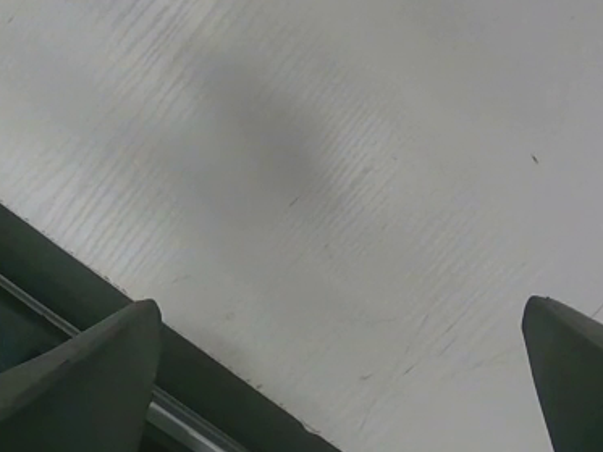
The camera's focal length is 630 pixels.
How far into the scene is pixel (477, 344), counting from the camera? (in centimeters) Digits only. 35.0
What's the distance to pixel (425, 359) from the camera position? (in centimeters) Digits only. 34.8
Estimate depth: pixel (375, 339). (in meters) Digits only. 0.340
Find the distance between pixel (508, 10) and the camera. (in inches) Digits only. 12.0
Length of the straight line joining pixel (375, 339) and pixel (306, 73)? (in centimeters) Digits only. 14.5
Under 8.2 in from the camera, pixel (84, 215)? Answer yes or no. No
